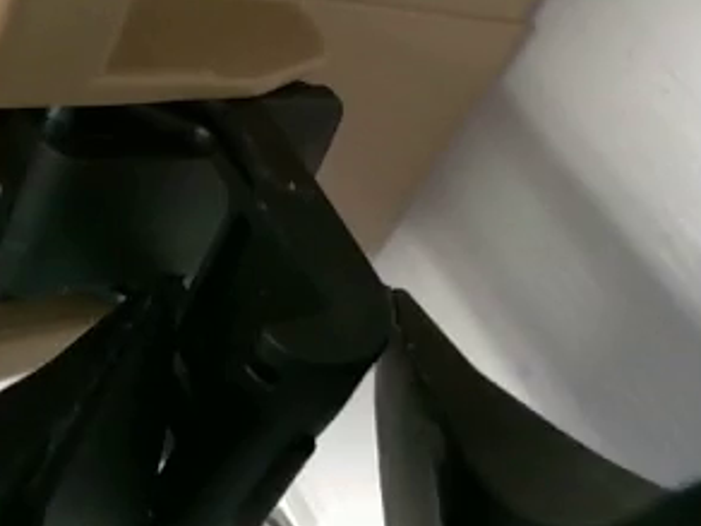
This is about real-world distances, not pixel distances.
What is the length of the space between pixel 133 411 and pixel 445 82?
5.60 inches

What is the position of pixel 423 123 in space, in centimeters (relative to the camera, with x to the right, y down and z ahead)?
(1.9, -3.6, 24.3)

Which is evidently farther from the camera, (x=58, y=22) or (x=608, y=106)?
(x=608, y=106)

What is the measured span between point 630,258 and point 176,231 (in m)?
0.137

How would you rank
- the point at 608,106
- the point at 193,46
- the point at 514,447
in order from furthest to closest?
the point at 608,106 → the point at 193,46 → the point at 514,447

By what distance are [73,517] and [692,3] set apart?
0.190m

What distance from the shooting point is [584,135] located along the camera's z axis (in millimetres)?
244

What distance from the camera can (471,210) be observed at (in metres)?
0.269

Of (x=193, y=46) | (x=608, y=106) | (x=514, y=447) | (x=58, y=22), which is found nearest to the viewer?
(x=514, y=447)

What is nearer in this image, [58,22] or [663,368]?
[58,22]

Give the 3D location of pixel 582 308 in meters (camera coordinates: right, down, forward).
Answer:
(0.061, 0.012, 0.251)

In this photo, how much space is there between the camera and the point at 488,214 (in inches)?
10.44

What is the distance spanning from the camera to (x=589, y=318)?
0.251 m

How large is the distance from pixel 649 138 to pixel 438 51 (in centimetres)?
5.8

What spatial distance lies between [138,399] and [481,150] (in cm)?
16.5

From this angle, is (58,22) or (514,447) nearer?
(514,447)

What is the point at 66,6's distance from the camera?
108 mm

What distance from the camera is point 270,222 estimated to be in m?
0.121

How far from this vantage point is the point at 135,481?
121 mm

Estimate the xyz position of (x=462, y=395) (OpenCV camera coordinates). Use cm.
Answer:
(1.2, 1.4, 10.2)

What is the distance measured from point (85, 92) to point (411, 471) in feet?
0.208

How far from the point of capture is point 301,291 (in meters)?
0.118

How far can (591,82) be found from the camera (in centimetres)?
24.0
